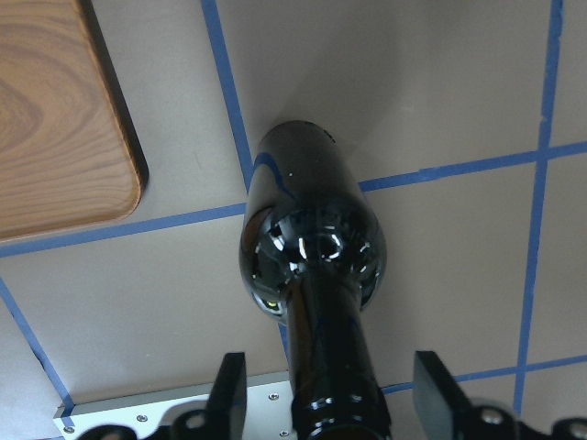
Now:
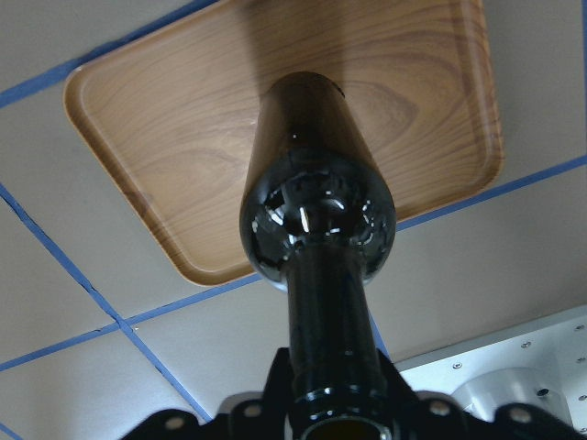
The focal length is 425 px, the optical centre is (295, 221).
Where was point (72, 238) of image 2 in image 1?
out of view
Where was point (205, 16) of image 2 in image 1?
out of view
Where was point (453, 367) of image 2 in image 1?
[137, 419]
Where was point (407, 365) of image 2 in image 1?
[86, 407]
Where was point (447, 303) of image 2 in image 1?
[125, 343]
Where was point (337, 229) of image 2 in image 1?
moved
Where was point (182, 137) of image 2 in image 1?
out of view
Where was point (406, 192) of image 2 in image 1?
[50, 203]
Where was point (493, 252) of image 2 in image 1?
[167, 292]
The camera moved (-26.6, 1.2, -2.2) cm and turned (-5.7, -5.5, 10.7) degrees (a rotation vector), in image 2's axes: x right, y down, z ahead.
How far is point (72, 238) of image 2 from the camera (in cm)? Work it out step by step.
In image 1: out of view, so can't triangulate
Depth ≈ 38.8 cm
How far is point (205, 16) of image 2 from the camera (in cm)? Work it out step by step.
In image 1: out of view, so can't triangulate
Depth ≈ 29.8 cm
